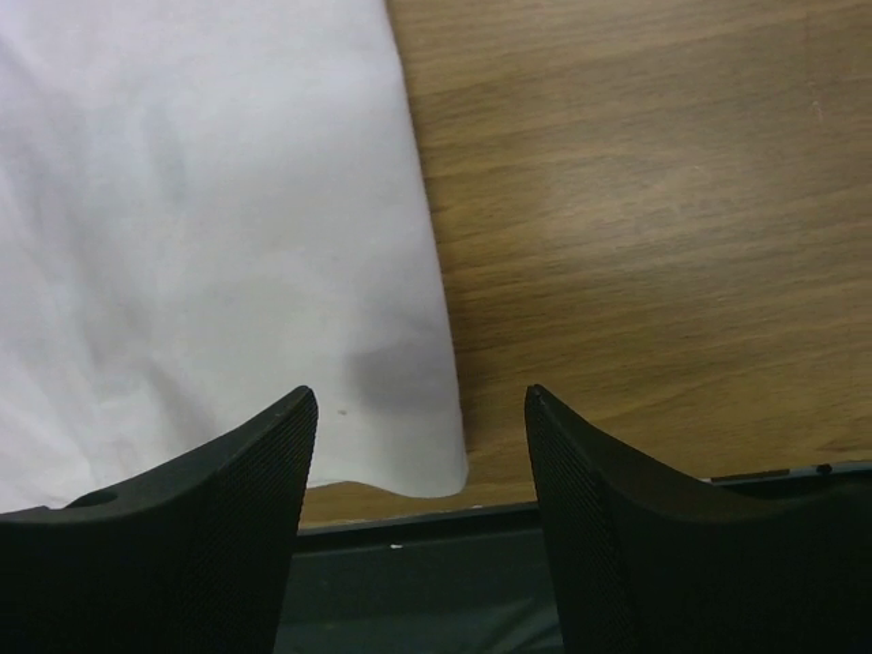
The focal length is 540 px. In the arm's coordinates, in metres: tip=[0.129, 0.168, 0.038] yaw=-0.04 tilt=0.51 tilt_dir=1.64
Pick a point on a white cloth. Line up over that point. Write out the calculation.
White cloth: at (215, 235)
Spot straight below the gripper: (426, 357)
Offset right in the picture ≈ -0.064 m
Offset up in the picture ≈ 0.041 m
Picture right, in the arm's axes = (cos(yaw), sin(yaw)) = (cos(-0.04), sin(-0.04)) = (0.999, -0.040)
Picture up, in the arm's axes = (-sin(yaw), cos(yaw)) = (0.040, 0.999)
Move = offset right * picture right + offset up * picture up = -0.064 * (0.999, -0.040) + 0.041 * (0.040, 0.999) = (-0.062, 0.044) m
New position = tip + move = (0.129, 0.168) + (-0.062, 0.044) = (0.067, 0.212) m
Length of the move = sqrt((-0.062)^2 + 0.044^2) = 0.076 m
Lined up already (within 0.02 m)? 0.076 >= 0.02, so no
